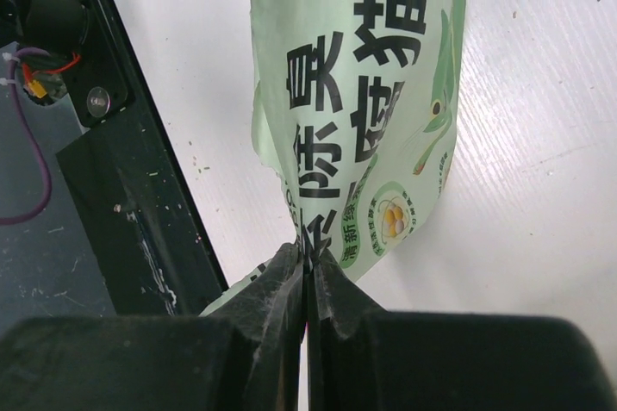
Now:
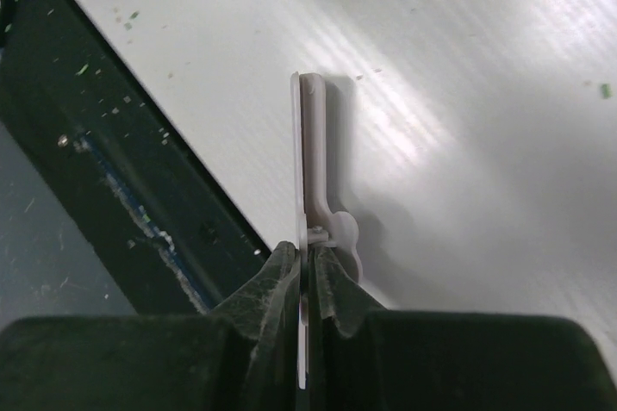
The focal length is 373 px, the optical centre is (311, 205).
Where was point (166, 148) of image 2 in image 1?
[196, 245]
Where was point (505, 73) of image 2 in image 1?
[383, 291]
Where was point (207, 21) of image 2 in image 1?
[251, 196]
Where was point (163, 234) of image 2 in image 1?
[170, 292]
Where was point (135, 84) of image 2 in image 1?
[189, 200]
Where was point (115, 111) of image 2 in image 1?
[166, 207]
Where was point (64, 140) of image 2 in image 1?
[118, 208]
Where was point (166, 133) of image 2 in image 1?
[199, 237]
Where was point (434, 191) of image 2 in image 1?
hidden
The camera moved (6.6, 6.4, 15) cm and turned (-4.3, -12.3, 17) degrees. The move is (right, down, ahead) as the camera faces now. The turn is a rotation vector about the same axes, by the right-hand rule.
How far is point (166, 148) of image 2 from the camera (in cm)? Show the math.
Same point in image 1: (196, 245)
Lens distortion: small
Corrected for the turn = (196, 245) rotated by (4.3, 12.3, -17) degrees = (291, 235)
Shift in x = 291 - 166 = 125 px
Pixels from centre = 291 - 311 = -20 px
Depth = (focal length * move right - pixels from centre * move ahead) / shift = (373 * 6.6 - (-20) * 15) / 125 = (2461.8 - (-300)) / 125 = 2761.8 / 125 = 22.1 cm
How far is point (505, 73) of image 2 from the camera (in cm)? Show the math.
Same point in image 1: (383, 291)
Lens distortion: small
Corrected for the turn = (383, 291) rotated by (4.3, 12.3, -17) degrees = (488, 229)
Shift in y = 229 - 73 = 156 px
Pixels from centre = 229 - 205 = 24 px
Depth = (focal length * move down - pixels from centre * move ahead) / shift = (373 * 6.4 - 24 * 15) / 156 = (2387.2 - 360) / 156 = 2027.2 / 156 = 13.0 cm
